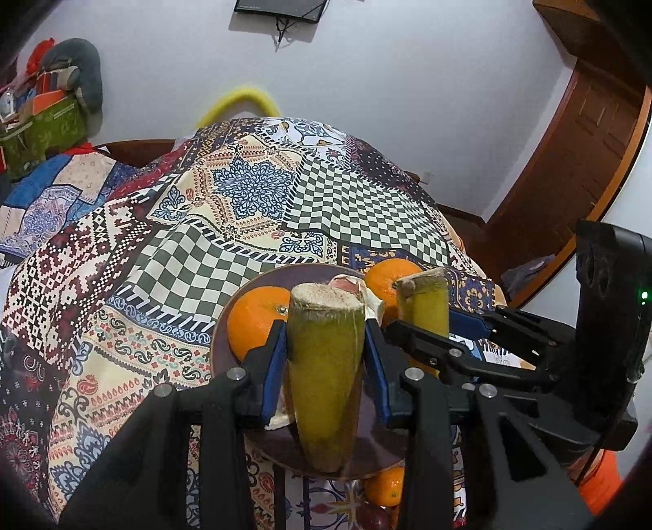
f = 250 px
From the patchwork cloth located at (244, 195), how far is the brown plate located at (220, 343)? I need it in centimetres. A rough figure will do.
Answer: The distance of the patchwork cloth located at (244, 195) from the brown plate located at (220, 343) is about 22 centimetres.
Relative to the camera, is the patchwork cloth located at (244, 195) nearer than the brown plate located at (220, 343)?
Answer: No
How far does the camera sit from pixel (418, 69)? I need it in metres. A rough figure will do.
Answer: Relative to the camera, pixel (418, 69) sits at a depth of 1.00 metres.
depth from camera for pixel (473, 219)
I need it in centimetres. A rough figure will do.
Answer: The depth of pixel (473, 219) is 200 centimetres.
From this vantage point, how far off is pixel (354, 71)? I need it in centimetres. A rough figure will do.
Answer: Along the camera's viewing axis, pixel (354, 71) is 101 centimetres out.
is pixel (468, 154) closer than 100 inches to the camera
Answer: Yes
